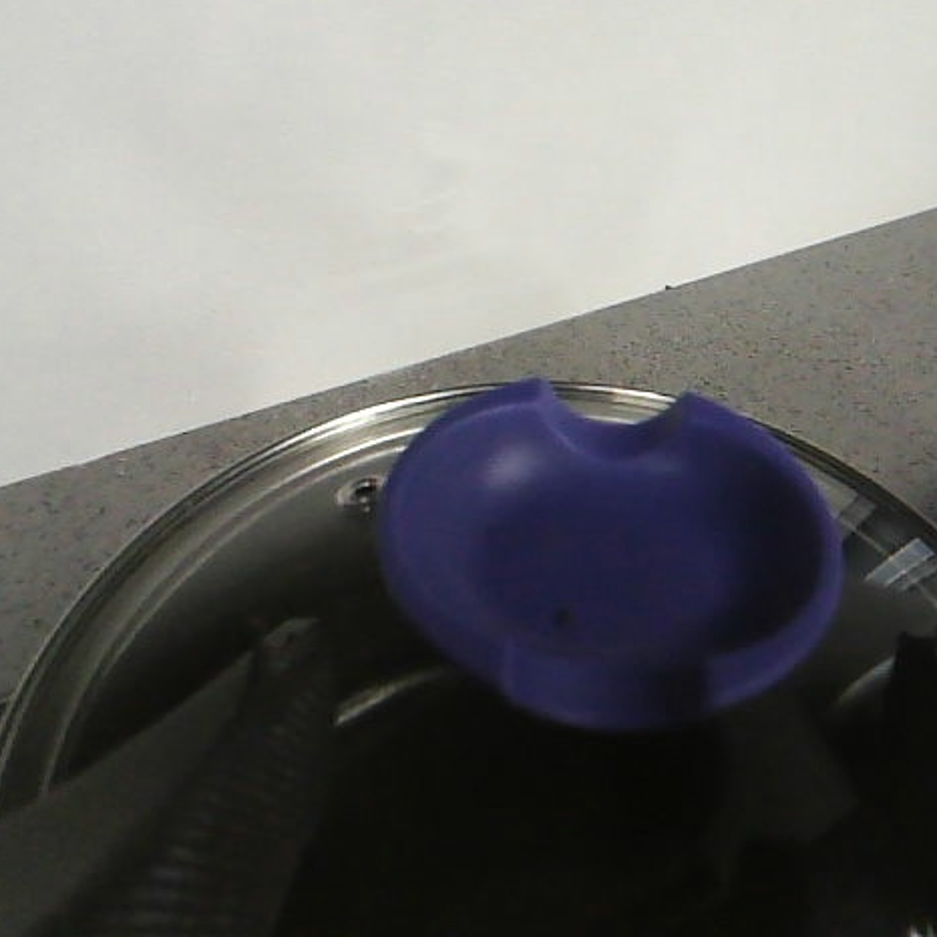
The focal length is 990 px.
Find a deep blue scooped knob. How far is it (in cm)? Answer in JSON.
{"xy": [606, 555], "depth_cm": 13.6}
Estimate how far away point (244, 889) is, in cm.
8.4
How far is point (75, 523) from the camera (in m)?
0.364
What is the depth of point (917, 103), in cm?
57.8
